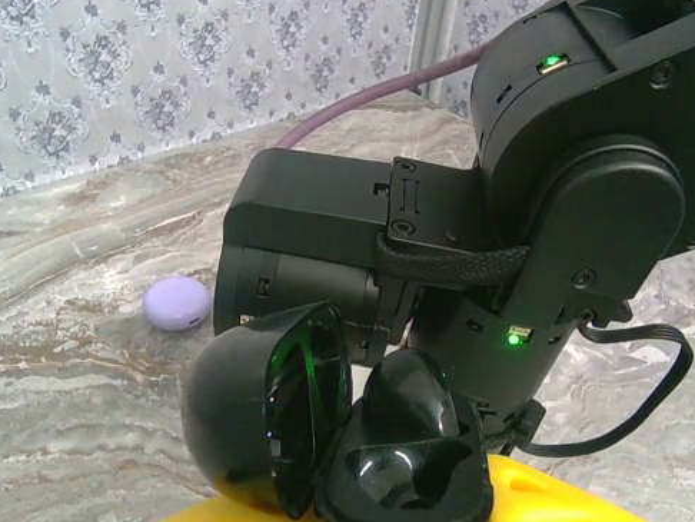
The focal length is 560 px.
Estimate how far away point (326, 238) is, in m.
0.176
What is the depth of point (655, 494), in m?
0.375
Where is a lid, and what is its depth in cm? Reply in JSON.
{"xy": [266, 399], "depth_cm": 5.9}
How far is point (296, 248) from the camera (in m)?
0.179
